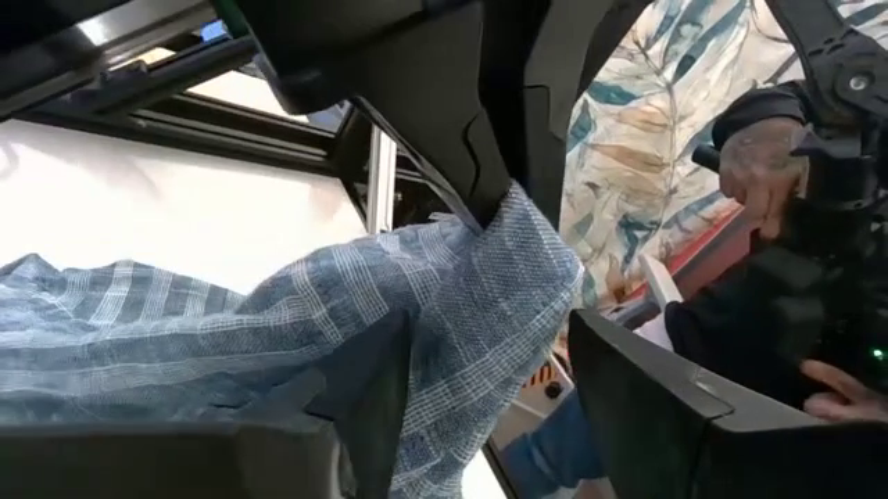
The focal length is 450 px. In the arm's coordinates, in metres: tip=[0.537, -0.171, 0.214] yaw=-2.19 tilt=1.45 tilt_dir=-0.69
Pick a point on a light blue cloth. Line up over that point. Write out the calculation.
Light blue cloth: pixel (466, 279)
Spot straight below the gripper: (489, 332)
Error right in the image ≈ -0.012 m
Error up in the image ≈ 0.004 m
Image right, in the arm's axes = (cos(yaw), sin(yaw)) = (cos(-2.19), sin(-2.19)) = (-0.580, -0.814)
Image up, in the arm's axes = (-sin(yaw), cos(yaw)) = (0.814, -0.580)
Move = error right × image right + error up × image up = -0.012 × (-0.580, -0.814) + 0.004 × (0.814, -0.580) = (0.010, 0.007) m
Goal = tip + move = (0.537, -0.171) + (0.010, 0.007) = (0.547, -0.164) m
Distance to move = √(0.010² + 0.007²) = 0.012 m
Lined up before moving (within 0.02 m)? 0.012 < 0.02, so yes
